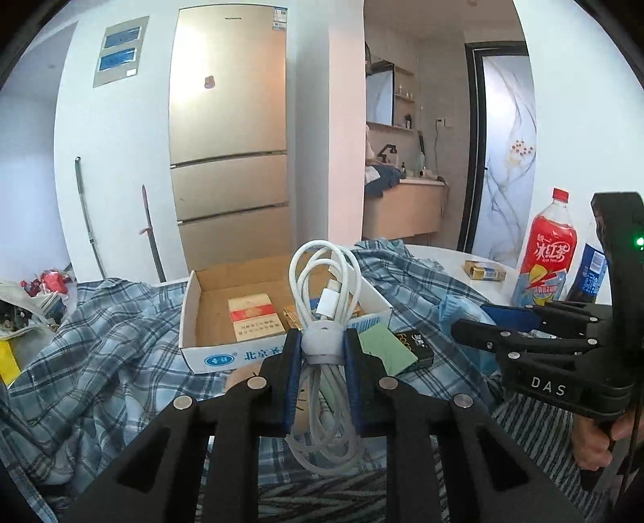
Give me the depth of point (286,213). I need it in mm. Approximately 1132 millimetres
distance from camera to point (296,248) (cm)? Approximately 183.1 centimetres
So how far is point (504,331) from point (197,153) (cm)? Approximately 108.0 centimetres
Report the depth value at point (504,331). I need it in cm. Approximately 12.2 centimetres
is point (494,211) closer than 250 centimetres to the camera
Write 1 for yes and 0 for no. 1
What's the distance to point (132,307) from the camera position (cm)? Approximately 30.8 centimetres
